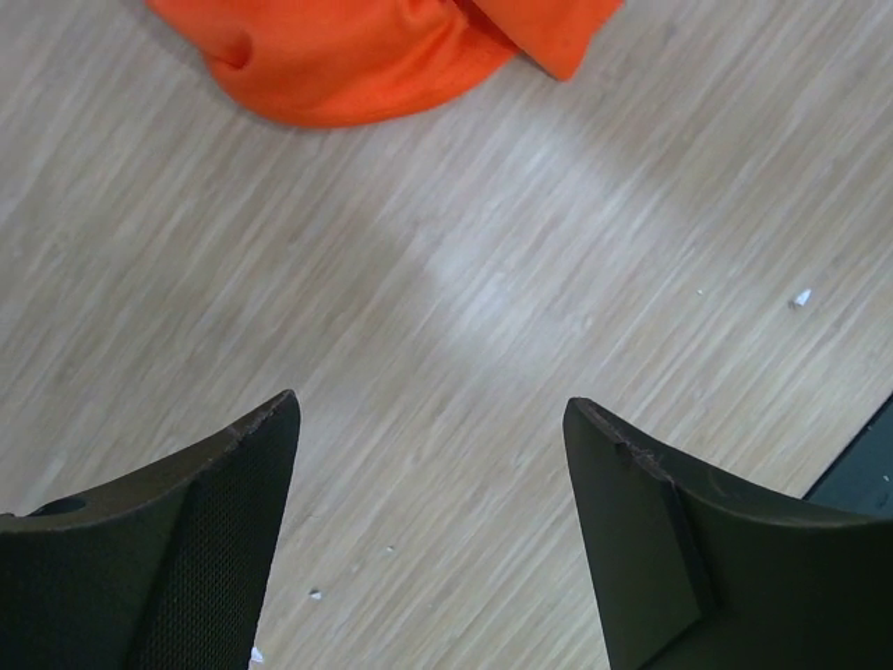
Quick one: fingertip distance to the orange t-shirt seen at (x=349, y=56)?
12.9 cm
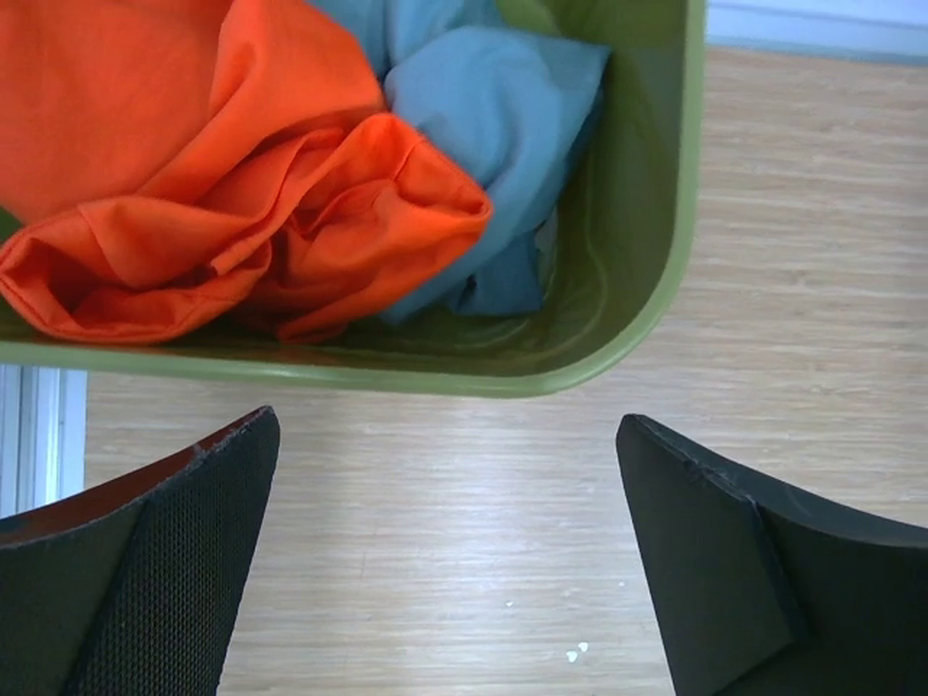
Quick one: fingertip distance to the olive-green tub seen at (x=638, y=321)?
10.2 cm
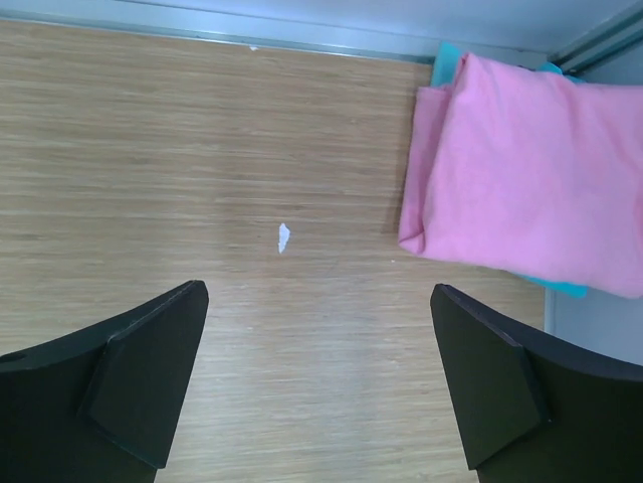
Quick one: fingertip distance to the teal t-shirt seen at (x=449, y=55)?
36.1 cm
